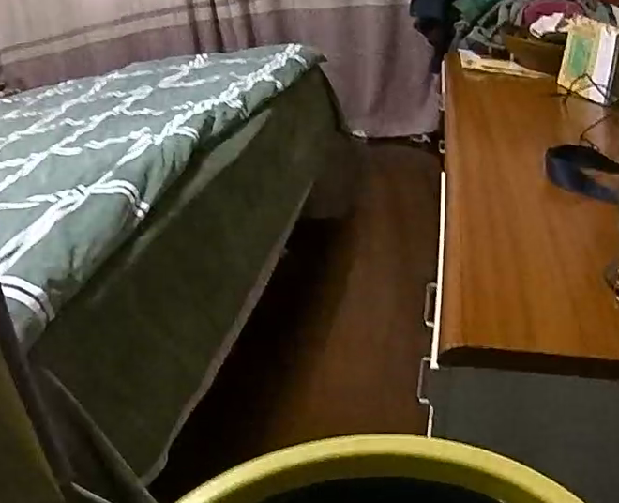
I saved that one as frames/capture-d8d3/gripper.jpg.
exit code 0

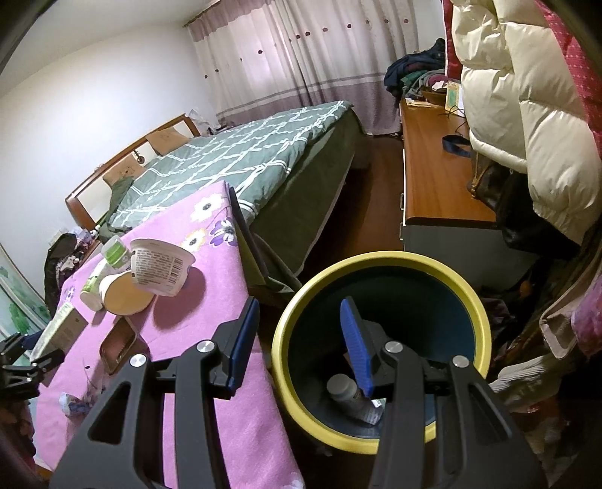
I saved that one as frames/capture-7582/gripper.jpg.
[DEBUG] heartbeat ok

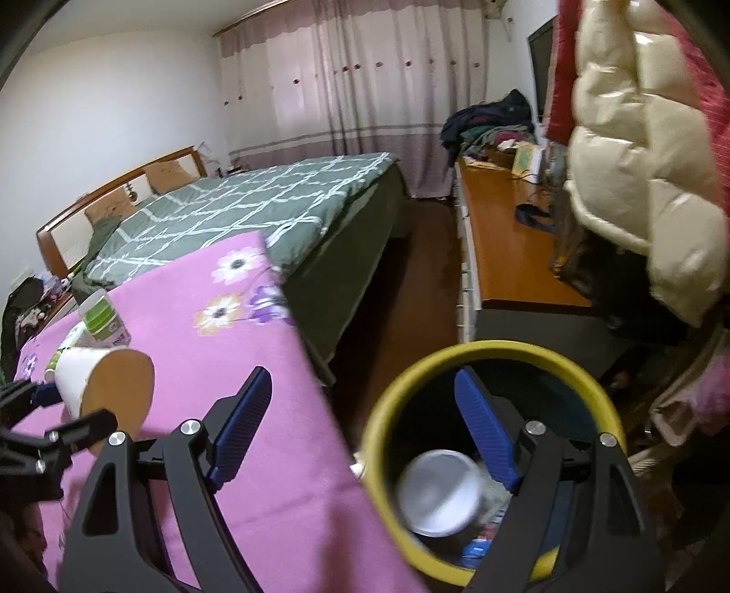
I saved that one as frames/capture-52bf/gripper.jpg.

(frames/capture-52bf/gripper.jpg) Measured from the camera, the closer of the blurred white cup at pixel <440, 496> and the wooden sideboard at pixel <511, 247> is the blurred white cup.
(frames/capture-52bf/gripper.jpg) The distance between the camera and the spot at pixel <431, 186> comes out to 8 feet.
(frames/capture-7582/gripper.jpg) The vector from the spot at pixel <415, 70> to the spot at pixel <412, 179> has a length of 5 feet.
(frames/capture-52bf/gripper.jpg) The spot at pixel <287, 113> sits 8 feet from the camera.
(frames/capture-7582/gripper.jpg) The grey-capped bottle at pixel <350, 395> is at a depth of 1 foot.
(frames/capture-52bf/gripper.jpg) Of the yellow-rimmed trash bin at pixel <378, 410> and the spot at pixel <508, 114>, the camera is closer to the yellow-rimmed trash bin at pixel <378, 410>.
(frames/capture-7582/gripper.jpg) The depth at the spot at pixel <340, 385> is 1 foot.
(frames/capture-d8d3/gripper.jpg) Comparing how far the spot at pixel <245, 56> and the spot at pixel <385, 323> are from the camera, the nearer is the spot at pixel <385, 323>.
